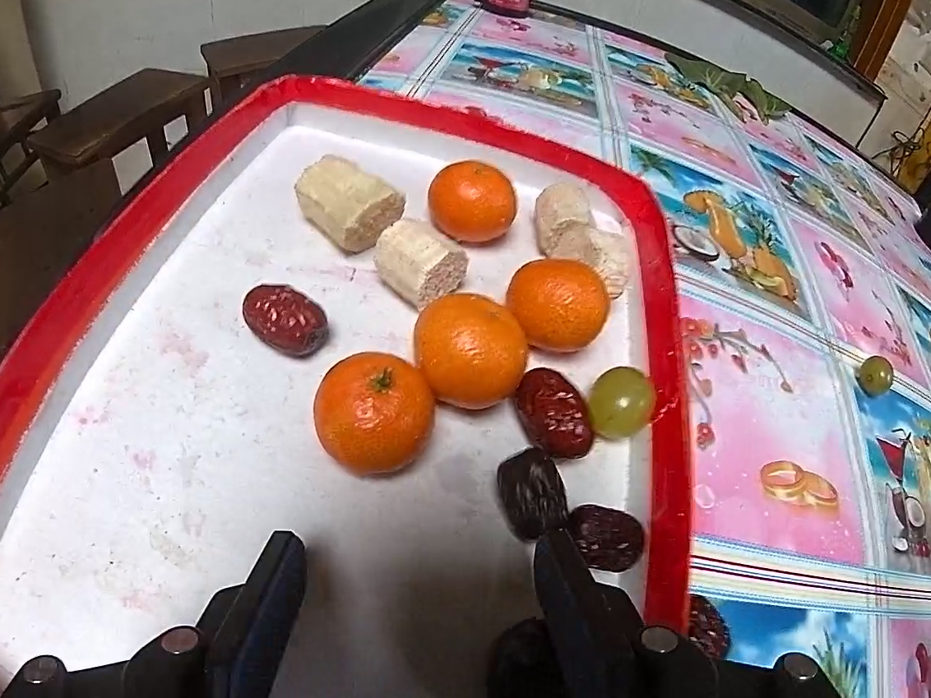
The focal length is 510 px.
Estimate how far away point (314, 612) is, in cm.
12.7
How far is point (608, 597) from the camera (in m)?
0.09
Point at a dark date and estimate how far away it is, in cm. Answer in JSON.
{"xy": [551, 407], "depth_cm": 15.2}
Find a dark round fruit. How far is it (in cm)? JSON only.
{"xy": [524, 677], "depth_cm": 10.9}
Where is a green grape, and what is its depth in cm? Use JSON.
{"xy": [619, 399], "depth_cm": 15.8}
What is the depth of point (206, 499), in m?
0.14
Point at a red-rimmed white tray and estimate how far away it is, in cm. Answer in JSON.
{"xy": [126, 462], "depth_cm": 13.8}
